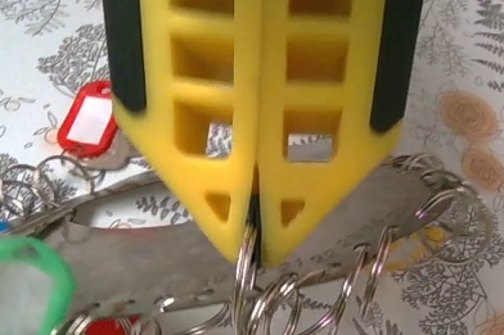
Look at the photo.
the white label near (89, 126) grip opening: 0.015m.
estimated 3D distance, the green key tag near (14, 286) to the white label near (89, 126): 0.145m.
